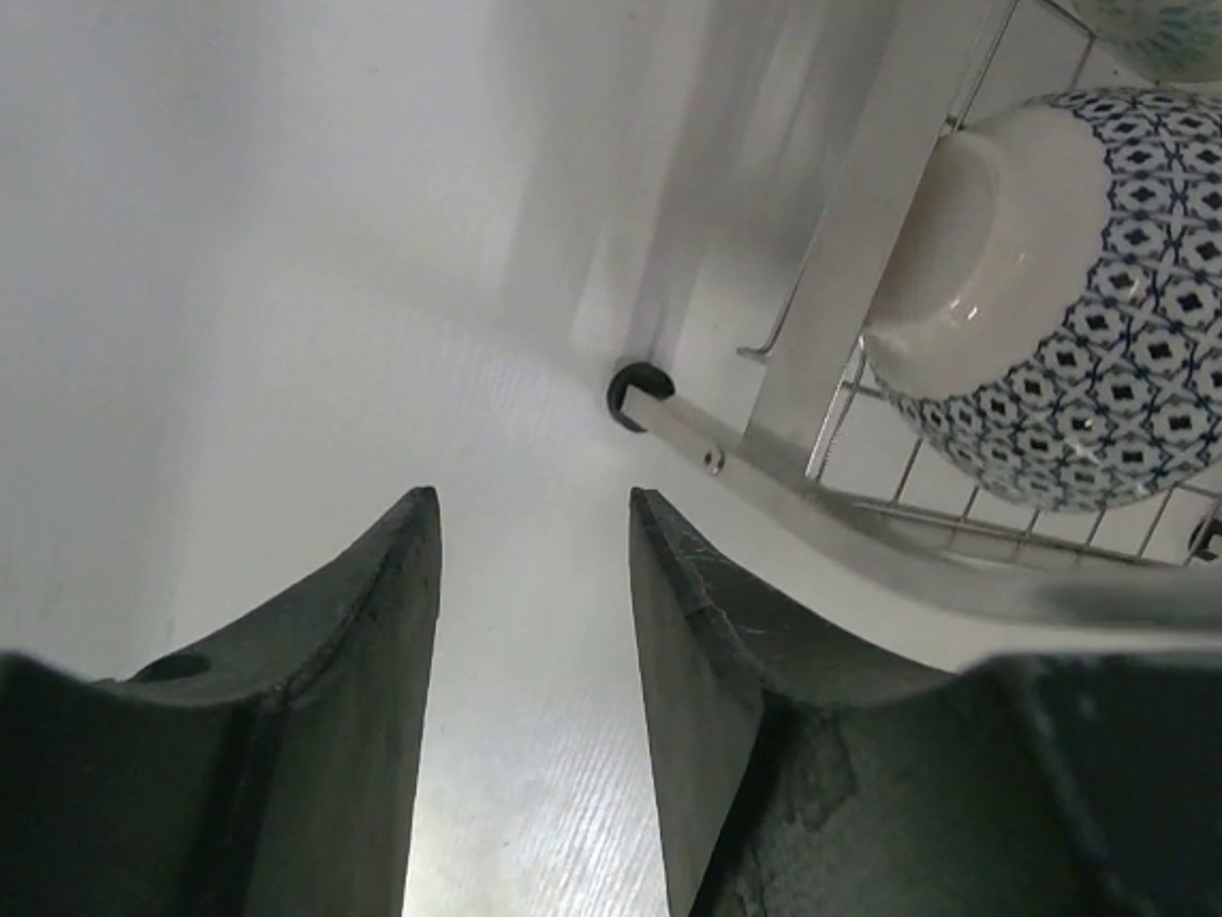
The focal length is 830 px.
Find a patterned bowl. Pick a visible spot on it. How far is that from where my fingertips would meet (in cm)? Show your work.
Where the fingertips would meet: at (532, 509), depth ≈ 14.9 cm
Patterned bowl: at (1043, 334), depth ≈ 18.4 cm
Forward = object depth - fingertip depth = 18.4 - 14.9 = 3.5 cm
Right of the fingertips ≈ 11.3 cm
Down from the fingertips ≈ -3.4 cm
Straight-line distance = √(forward² + right² + down²) = √(3.5² + 11.3² + (-3.4)²) = 12.3 cm
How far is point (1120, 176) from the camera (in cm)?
17.9
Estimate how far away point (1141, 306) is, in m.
0.175
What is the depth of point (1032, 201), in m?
0.185
